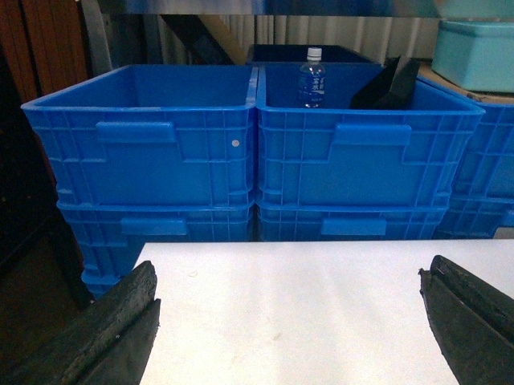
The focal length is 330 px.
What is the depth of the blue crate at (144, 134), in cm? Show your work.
Physical span ≈ 29.9 cm
Endpoints: (37, 134), (253, 136)
Apparent span = √((253 - 37)² + (136 - 134)²) = 216 px
Depth = focal length × physical span / apparent span = 330 × 29.9 / 216 = 45.7 cm
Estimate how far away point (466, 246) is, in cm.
50.8
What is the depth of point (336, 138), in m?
0.44
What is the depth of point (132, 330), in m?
0.08
